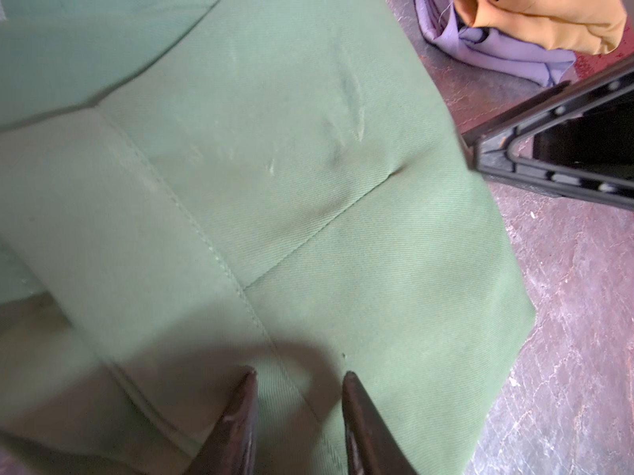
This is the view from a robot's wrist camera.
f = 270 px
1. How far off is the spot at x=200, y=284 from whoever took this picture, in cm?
It's 8.6 cm away.
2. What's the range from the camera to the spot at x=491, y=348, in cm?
Maybe 13.6 cm.
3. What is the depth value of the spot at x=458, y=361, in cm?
It's 12.6 cm away.
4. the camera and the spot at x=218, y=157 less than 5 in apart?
yes
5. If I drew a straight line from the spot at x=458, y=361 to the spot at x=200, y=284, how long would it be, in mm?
Straight line: 116 mm.
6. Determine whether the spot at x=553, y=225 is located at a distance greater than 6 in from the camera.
yes
